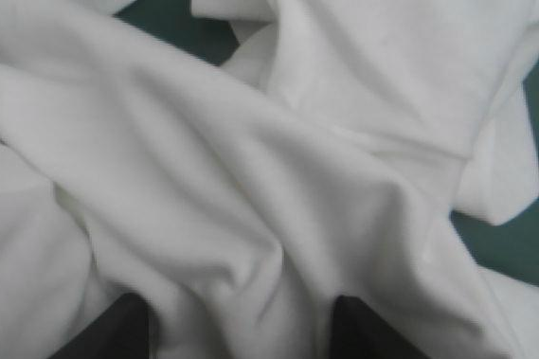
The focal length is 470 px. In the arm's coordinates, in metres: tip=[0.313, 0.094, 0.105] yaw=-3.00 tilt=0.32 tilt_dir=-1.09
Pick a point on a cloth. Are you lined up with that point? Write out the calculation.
Cloth: pixel (106, 163)
Going straight down, the gripper lands at: (240, 328)
Gap right in the picture ≈ -0.035 m
Gap up in the picture ≈ 0.042 m
Picture right, in the arm's axes = (cos(yaw), sin(yaw)) = (cos(-3.00), sin(-3.00)) = (-0.990, -0.141)
Picture up, in the arm's axes = (-sin(yaw), cos(yaw)) = (0.141, -0.990)
Move = gap right × picture right + gap up × picture up = -0.035 × (-0.990, -0.141) + 0.042 × (0.141, -0.990) = (0.041, -0.037) m
Target = tip + move = (0.313, 0.094) + (0.041, -0.037) = (0.354, 0.057) m
Distance to move = √(0.041² + (-0.037)²) = 0.055 m
Lined up (within 0.02 m)? 0.055 ≥ 0.02, so no
